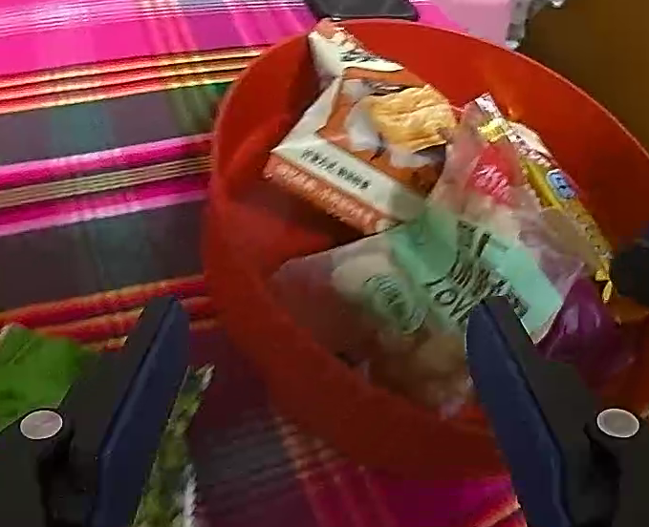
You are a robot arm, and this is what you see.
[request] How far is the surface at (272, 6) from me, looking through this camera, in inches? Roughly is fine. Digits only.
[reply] 14
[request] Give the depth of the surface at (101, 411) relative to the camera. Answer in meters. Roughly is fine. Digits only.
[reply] 0.08
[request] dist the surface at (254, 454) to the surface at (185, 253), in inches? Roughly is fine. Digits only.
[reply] 3
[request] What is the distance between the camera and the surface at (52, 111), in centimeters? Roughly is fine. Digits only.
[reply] 26
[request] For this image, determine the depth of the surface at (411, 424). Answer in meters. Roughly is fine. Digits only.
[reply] 0.16
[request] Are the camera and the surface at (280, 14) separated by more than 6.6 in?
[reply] yes
